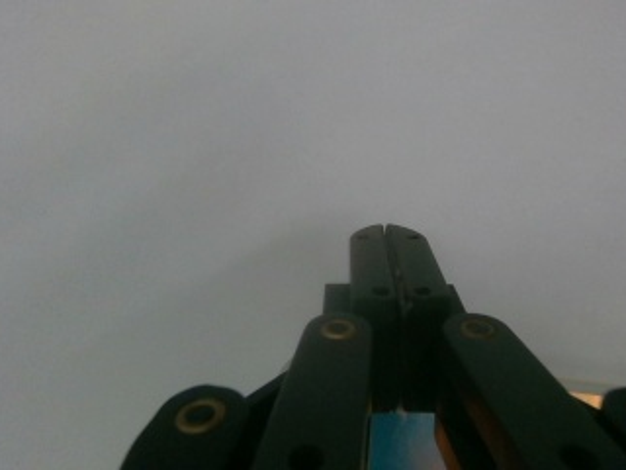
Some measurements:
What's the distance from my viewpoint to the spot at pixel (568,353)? About 11.2 centimeters
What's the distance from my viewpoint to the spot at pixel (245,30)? About 15.0 centimeters
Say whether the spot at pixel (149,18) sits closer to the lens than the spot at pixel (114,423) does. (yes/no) No
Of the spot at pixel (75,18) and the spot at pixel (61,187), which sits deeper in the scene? The spot at pixel (75,18)
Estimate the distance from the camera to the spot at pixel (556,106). About 13.8 centimeters
